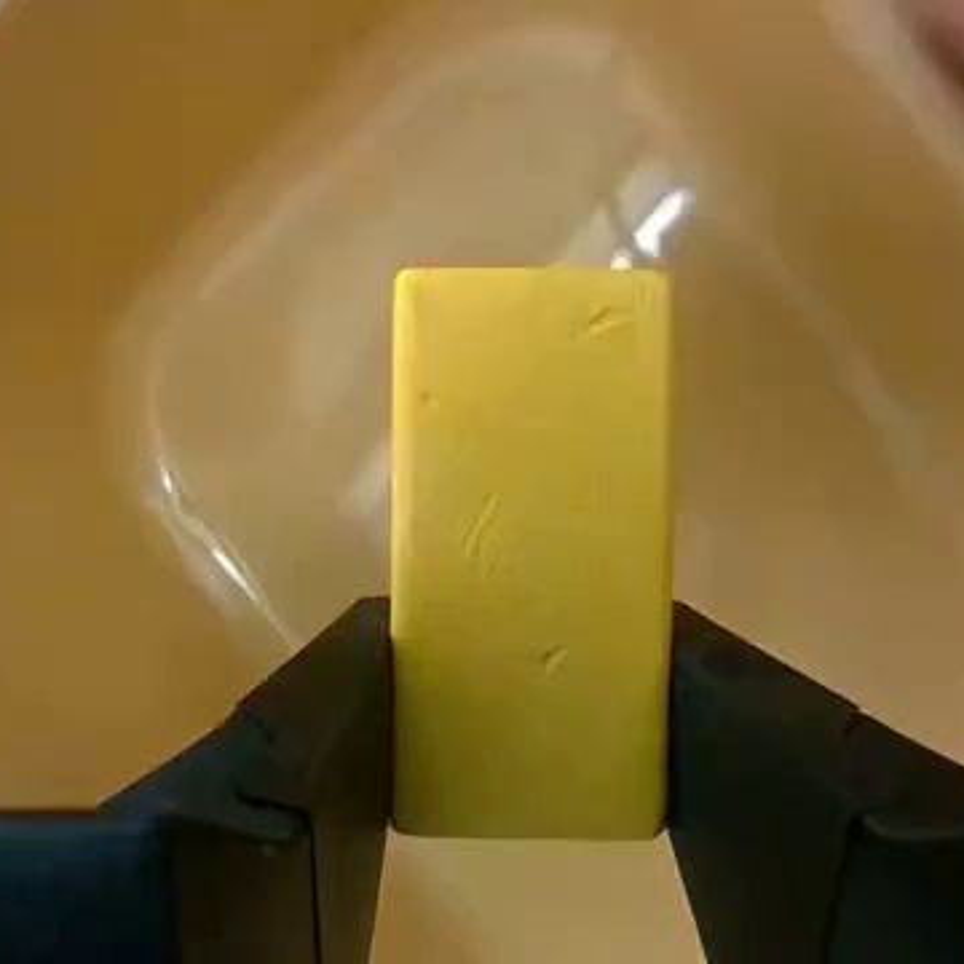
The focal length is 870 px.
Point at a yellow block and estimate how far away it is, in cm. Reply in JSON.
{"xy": [531, 547], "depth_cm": 8.7}
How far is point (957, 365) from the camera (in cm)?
16.5
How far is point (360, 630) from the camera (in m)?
0.093
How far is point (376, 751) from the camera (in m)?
0.082
